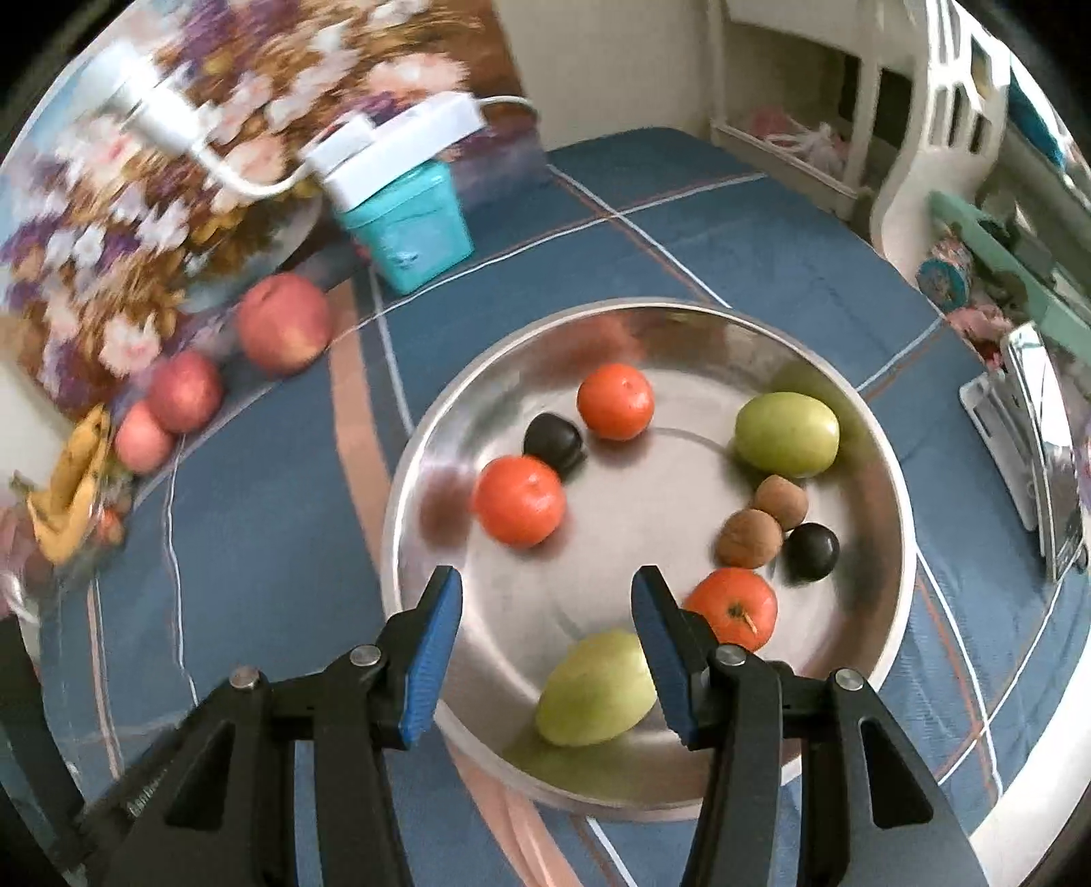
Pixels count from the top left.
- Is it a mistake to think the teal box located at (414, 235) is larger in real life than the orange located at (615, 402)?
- No.
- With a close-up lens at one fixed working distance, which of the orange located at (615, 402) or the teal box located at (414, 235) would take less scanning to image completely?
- The orange.
